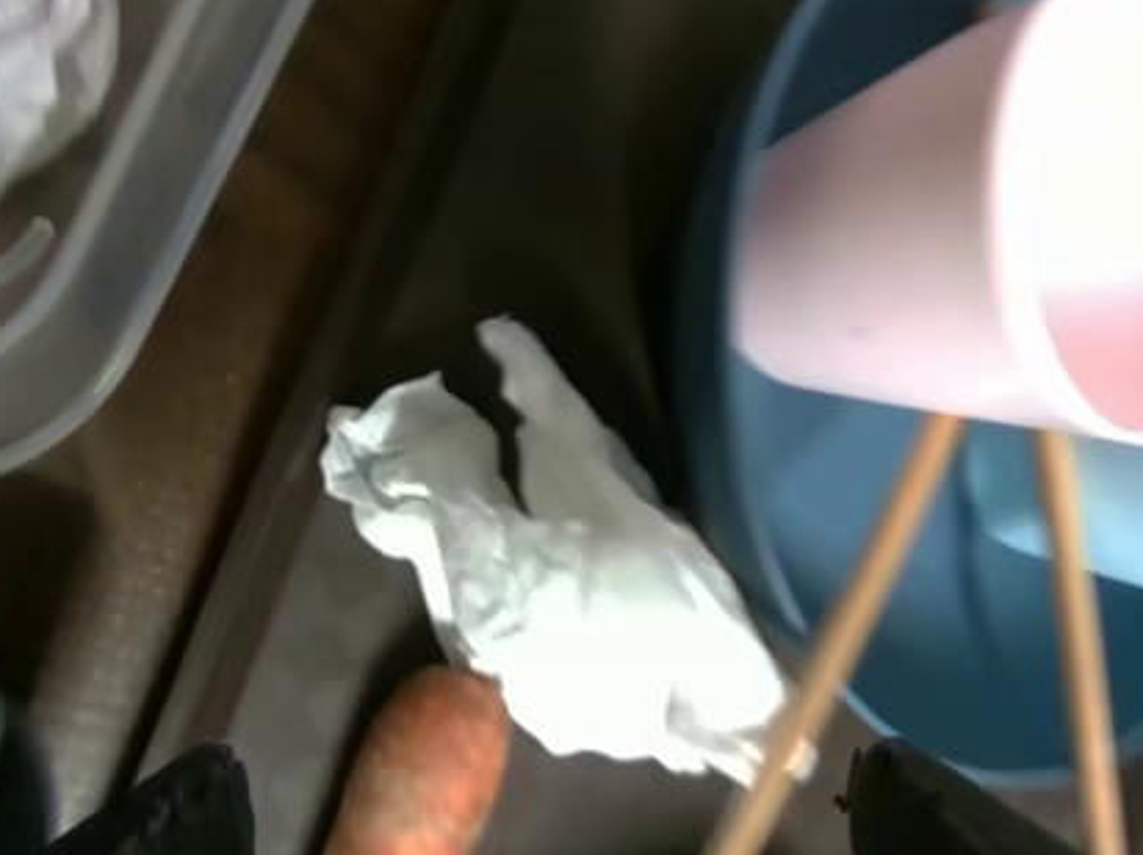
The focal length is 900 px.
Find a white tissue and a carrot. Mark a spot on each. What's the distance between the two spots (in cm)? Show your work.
White tissue: at (582, 599), depth ≈ 16.6 cm
Carrot: at (422, 787), depth ≈ 16.1 cm
Offset in the image plane ≈ 4.4 cm
Depth offset = 16.6 - 16.1 = 0.5 cm
Distance = √(offset in the image plane² + depth offset²) = √(4.4² + 0.5²) = 4.4 cm
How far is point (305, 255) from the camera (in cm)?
17.1
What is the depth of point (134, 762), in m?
0.165
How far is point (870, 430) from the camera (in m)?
0.235
